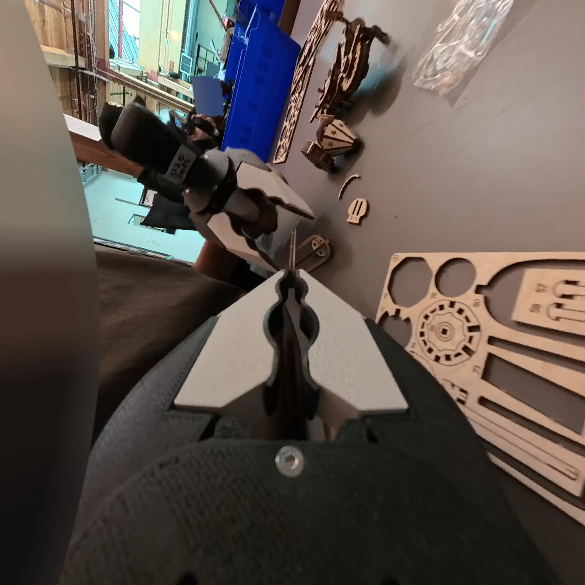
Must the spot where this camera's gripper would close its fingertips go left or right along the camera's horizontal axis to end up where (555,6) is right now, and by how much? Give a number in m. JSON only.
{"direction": "right", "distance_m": 0.123}

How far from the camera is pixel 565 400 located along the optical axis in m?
0.089

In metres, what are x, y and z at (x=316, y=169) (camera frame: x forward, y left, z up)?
(0.329, -0.032, 0.164)

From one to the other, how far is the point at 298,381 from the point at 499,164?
237 millimetres

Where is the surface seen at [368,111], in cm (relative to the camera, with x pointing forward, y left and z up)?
(24.2, -7.5, 17.8)

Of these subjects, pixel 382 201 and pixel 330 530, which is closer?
pixel 330 530

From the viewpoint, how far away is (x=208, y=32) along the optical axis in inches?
159.53

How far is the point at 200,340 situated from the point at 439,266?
13.3cm

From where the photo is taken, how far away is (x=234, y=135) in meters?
0.556

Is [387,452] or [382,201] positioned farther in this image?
[382,201]

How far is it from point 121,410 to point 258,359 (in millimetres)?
37

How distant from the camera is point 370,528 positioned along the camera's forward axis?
0.136 feet

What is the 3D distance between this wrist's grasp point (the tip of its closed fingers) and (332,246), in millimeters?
118

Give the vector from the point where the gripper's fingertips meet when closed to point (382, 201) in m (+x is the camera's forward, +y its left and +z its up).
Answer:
(0.048, -0.073, 0.060)

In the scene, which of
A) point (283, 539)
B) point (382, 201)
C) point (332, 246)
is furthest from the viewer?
point (332, 246)

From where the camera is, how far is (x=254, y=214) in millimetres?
300

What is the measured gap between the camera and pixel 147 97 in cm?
475.4

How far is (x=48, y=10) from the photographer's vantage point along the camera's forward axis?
3.571 meters

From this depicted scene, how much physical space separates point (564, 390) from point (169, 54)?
22.201ft

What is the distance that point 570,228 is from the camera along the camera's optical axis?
9.7cm

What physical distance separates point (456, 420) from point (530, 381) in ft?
0.219

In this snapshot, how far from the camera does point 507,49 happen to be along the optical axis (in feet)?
0.430

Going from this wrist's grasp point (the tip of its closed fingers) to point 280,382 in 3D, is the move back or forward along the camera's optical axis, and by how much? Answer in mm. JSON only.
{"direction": "forward", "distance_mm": 111}

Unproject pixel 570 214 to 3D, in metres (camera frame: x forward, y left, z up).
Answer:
(0.097, -0.110, 0.031)

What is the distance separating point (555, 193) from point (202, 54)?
612.5 centimetres

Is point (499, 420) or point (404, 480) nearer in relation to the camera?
point (404, 480)

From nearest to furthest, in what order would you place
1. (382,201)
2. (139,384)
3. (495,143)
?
(139,384) → (495,143) → (382,201)
